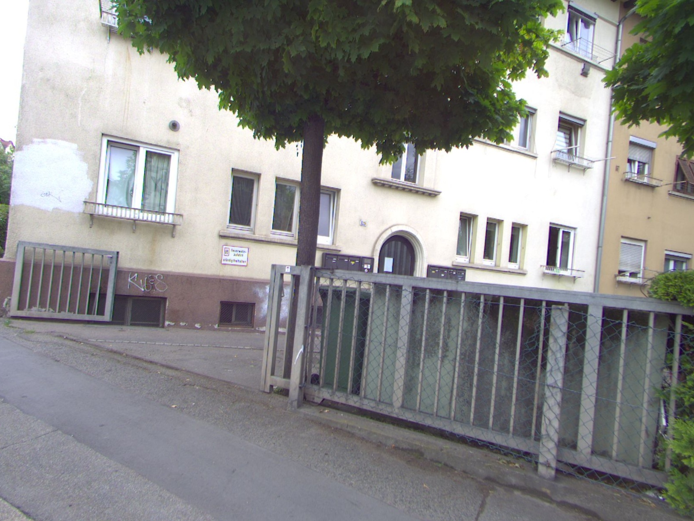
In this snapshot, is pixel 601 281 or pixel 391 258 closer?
pixel 391 258

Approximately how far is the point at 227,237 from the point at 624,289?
466 inches

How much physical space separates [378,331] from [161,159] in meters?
5.69

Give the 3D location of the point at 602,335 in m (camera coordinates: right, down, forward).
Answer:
(1.66, 0.47, 2.84)

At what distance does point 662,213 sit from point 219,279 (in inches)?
542

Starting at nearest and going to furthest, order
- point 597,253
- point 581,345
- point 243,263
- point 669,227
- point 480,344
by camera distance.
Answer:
1. point 581,345
2. point 480,344
3. point 243,263
4. point 597,253
5. point 669,227

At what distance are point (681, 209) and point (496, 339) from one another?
14765 mm

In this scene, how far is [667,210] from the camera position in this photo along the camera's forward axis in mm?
13926

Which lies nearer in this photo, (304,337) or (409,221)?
(304,337)

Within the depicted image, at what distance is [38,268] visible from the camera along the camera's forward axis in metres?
6.46

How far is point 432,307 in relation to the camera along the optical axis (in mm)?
3456

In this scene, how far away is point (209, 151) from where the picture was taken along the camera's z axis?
7.73 m

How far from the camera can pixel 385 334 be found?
365cm

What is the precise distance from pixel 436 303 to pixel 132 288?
5.60 m

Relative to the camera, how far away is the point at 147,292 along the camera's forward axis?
716 centimetres

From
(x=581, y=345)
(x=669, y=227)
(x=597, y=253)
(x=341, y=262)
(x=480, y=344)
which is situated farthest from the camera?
(x=669, y=227)

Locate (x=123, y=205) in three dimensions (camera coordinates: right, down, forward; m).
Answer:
(-3.82, -0.90, 7.23)

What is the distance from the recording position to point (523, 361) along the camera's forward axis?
10.2 feet

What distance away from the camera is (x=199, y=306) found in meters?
7.57

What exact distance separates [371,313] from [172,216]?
517 cm

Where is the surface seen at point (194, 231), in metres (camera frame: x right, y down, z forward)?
(-2.74, -0.50, 7.60)

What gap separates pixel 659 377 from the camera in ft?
9.18

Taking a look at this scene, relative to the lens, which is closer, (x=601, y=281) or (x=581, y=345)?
(x=581, y=345)
